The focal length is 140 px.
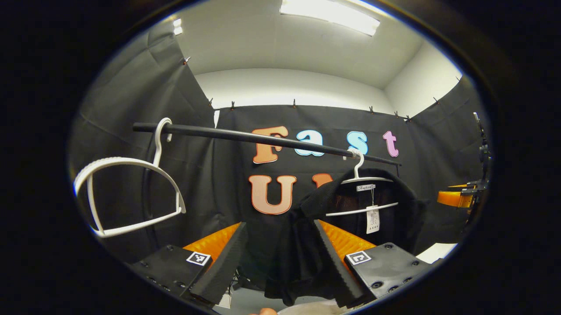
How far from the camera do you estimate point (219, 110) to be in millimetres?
1337

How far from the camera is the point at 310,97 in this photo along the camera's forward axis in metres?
2.320

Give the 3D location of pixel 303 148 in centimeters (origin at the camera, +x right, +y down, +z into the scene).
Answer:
(5.4, -2.8, 30.5)

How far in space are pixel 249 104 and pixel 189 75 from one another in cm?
81.0

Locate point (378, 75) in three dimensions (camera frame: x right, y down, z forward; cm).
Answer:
(229.0, -219.9, 204.6)

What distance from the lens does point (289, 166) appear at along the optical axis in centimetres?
102.0

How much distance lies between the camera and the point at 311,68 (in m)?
2.416

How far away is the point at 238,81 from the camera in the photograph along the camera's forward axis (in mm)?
2365

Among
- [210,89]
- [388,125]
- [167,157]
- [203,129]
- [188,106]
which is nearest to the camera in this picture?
[203,129]

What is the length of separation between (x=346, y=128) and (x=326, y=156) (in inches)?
16.60

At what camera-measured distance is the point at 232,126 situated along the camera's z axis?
122.2 centimetres

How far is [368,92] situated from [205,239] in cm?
361.2

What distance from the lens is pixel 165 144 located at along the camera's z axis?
1.693 ft

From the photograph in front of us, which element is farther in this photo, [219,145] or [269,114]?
[269,114]

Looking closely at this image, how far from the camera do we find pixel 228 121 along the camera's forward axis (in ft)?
4.125

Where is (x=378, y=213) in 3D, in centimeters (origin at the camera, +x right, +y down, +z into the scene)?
(29.4, 18.2, 31.1)

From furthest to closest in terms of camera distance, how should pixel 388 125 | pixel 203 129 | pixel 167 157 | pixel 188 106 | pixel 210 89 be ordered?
pixel 210 89
pixel 388 125
pixel 188 106
pixel 167 157
pixel 203 129

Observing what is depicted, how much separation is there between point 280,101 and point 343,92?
1.831 m

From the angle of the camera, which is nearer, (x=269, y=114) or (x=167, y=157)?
(x=167, y=157)

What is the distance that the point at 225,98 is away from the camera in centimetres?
224.0

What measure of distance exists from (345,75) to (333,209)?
344.7cm

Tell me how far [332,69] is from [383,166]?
2.794 metres

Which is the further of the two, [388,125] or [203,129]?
[388,125]
